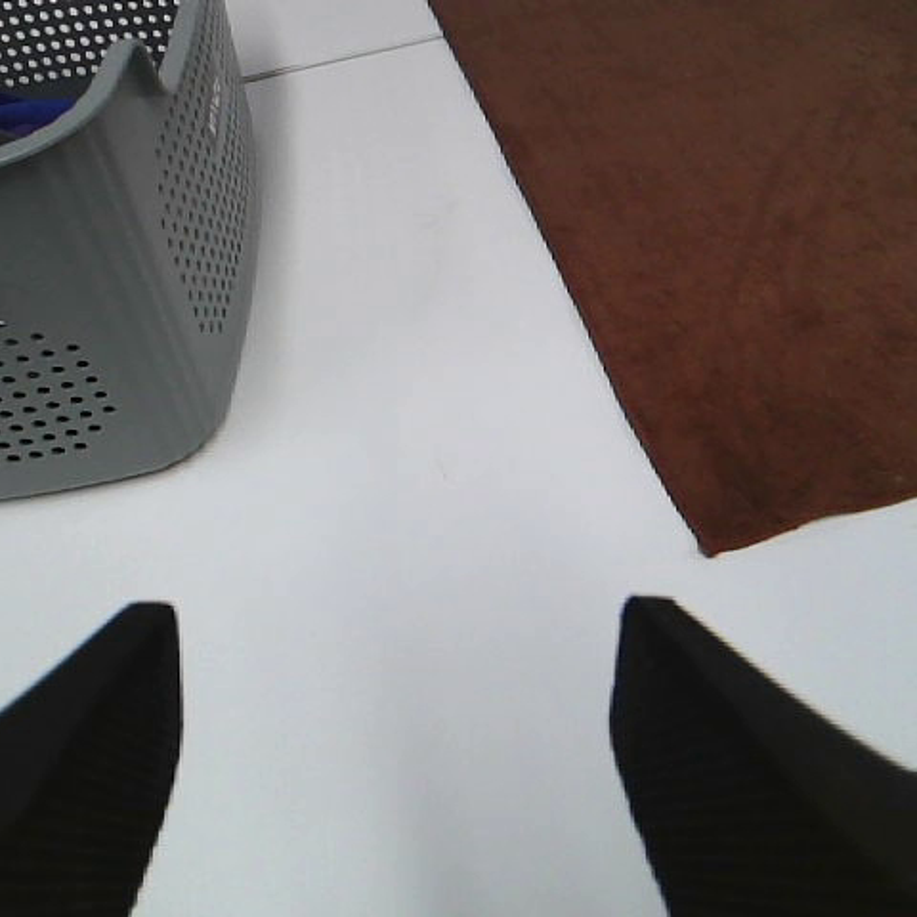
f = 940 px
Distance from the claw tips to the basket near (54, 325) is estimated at 30 centimetres.
